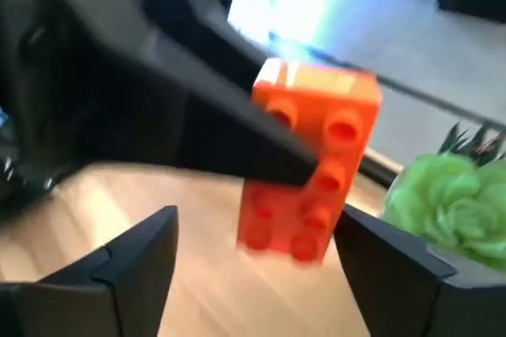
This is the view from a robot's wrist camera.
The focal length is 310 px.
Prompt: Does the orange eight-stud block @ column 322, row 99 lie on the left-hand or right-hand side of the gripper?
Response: Right.

